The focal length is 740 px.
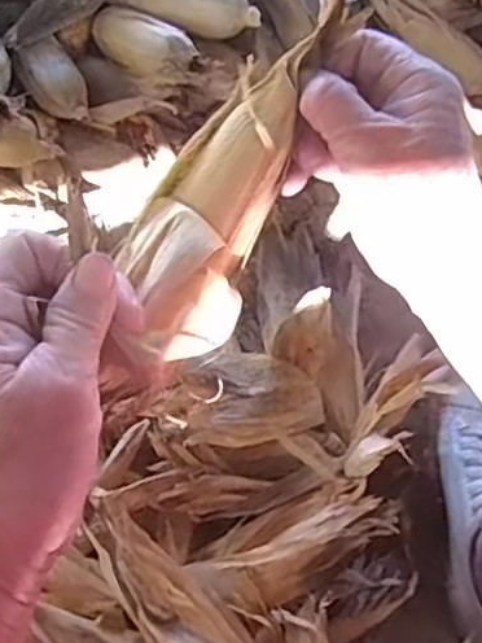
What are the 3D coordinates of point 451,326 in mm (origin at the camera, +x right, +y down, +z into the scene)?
(89, 1, 322)

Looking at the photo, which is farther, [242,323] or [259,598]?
[242,323]

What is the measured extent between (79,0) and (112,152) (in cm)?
17.0

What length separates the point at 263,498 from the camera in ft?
2.118

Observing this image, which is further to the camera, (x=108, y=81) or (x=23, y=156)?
(x=108, y=81)

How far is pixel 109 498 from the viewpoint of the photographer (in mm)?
614

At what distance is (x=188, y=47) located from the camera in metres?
0.696

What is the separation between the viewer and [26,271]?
27.3 centimetres

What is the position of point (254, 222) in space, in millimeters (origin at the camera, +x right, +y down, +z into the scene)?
(6, -44, 324)

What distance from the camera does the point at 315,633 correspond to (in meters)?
0.567

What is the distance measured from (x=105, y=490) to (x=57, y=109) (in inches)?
15.60

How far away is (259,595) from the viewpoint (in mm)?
585

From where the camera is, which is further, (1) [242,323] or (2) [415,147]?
(1) [242,323]

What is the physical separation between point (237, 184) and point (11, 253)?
0.331ft

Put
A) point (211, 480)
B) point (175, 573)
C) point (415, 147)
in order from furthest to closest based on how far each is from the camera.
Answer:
1. point (211, 480)
2. point (175, 573)
3. point (415, 147)

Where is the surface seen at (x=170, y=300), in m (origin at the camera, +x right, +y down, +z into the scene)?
(-0.029, -0.009, 0.296)

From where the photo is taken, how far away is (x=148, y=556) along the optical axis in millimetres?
576

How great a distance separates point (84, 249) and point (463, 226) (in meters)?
0.150

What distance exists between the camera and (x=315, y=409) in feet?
2.309

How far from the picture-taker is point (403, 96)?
0.310 metres

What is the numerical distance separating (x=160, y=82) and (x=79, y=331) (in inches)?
21.20

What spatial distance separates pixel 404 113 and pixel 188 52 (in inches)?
17.45

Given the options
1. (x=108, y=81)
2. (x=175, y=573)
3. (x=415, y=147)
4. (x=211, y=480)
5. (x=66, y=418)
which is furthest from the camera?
(x=108, y=81)
